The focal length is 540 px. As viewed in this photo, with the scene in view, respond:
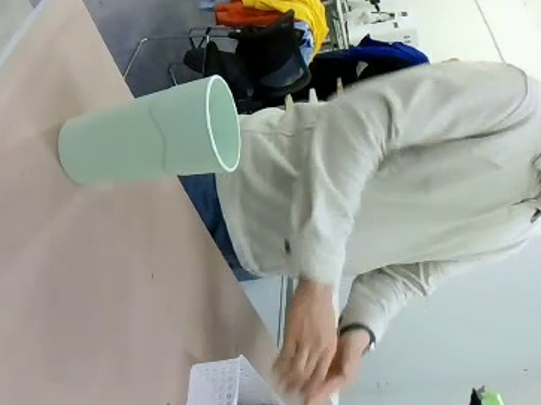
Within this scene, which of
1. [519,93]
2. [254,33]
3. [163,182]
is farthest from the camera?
[254,33]

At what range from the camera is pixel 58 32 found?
1.637 ft

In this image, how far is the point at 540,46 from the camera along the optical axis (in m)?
4.124

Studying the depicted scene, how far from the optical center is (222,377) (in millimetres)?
689

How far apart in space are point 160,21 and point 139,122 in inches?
93.81

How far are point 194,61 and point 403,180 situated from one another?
1949mm

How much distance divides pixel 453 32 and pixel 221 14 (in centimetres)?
281.9

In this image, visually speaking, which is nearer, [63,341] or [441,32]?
[63,341]

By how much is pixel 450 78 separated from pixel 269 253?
44.4 cm

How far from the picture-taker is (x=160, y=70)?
257.7 centimetres

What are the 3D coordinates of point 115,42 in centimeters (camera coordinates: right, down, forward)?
(-66.0, -69.2, 218.8)

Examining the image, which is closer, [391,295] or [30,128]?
[30,128]

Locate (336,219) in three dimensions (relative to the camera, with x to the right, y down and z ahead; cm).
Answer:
(9.5, 2.4, 77.9)

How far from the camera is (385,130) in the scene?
824 millimetres

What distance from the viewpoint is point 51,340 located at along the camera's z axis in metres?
0.440

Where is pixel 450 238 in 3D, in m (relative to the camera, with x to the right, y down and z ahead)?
(0.323, 0.062, 0.931)

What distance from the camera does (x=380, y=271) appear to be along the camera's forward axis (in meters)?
1.001

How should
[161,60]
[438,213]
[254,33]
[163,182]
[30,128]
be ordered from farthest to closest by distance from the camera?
[161,60] > [254,33] > [438,213] > [163,182] > [30,128]

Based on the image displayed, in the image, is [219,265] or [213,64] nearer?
[219,265]

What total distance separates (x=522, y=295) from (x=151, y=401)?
9.257 ft

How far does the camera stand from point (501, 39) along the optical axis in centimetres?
429.3

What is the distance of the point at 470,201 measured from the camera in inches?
34.91

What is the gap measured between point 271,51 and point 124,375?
1785 mm
